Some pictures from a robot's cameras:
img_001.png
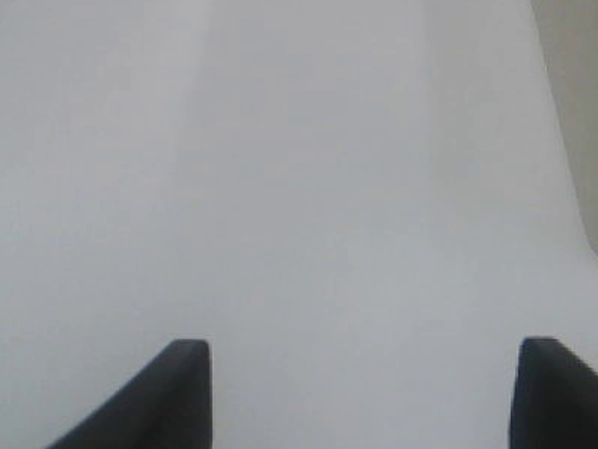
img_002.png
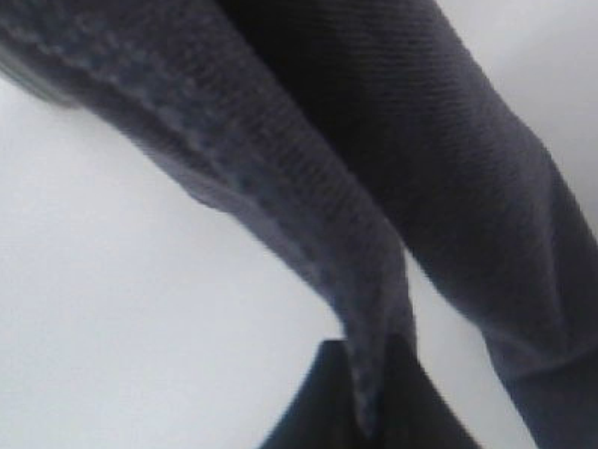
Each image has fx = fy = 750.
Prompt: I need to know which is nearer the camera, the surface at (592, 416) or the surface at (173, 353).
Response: The surface at (592, 416)

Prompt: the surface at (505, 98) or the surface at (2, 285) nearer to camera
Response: The surface at (505, 98)

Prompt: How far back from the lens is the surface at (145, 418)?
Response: 0.349 m

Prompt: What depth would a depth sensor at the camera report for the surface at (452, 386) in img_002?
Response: 0.285 m

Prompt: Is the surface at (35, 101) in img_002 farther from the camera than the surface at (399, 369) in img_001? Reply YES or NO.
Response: YES

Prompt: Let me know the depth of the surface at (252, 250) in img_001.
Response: 0.445 m

